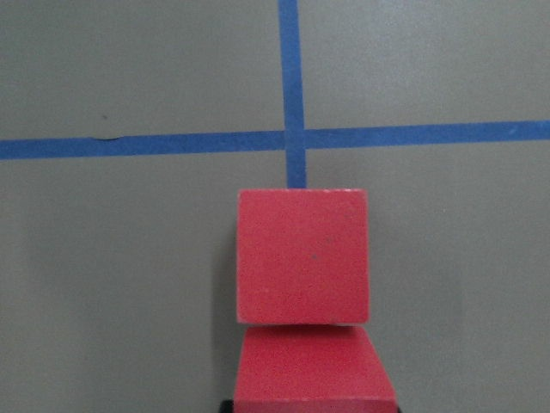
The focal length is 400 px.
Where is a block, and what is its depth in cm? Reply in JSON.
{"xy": [302, 274], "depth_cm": 15.1}
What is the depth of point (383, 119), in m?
0.20
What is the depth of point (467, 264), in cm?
19.7
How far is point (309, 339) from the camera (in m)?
0.15
